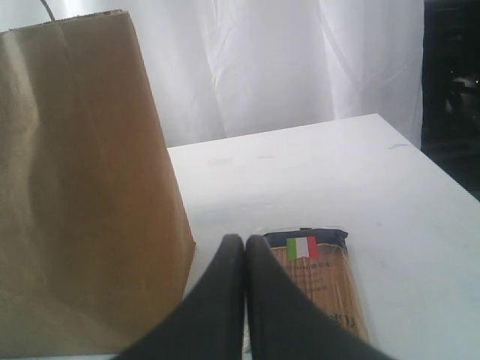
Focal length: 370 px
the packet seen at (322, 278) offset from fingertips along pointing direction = 17.7 centimetres
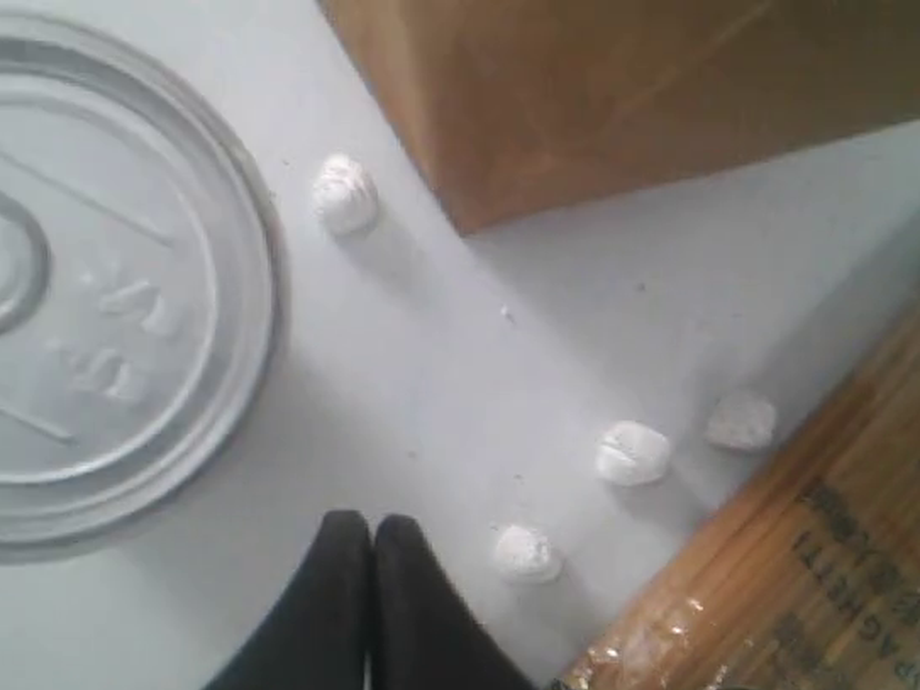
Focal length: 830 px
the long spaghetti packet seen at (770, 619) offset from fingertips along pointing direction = 9.4 centimetres
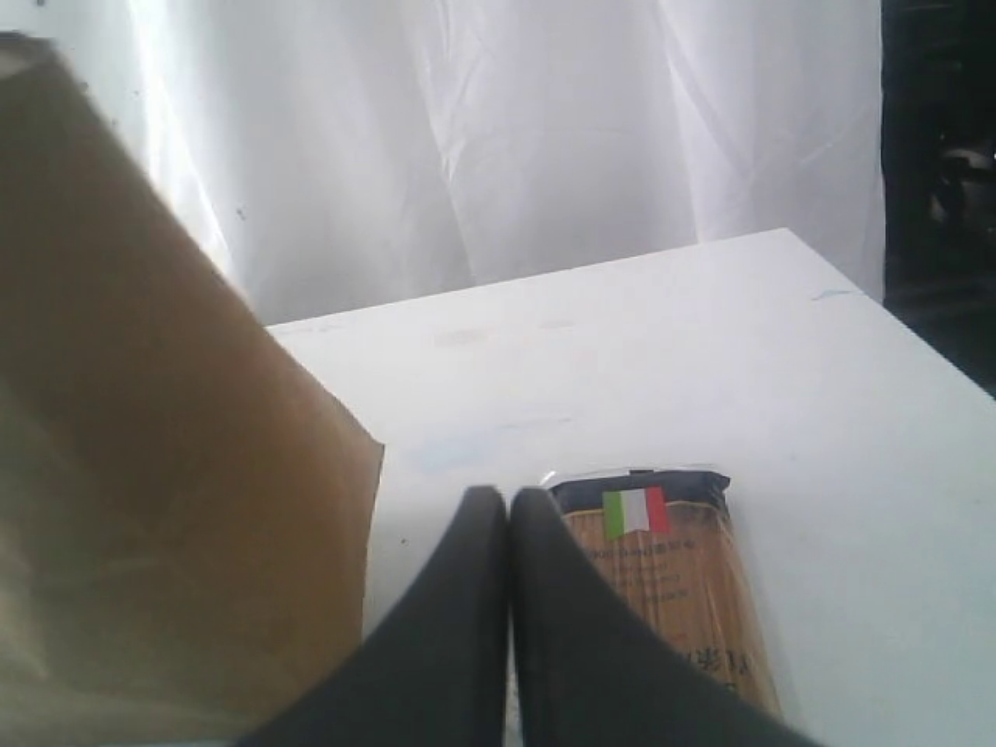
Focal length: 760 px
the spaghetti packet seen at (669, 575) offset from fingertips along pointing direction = 16.2 centimetres
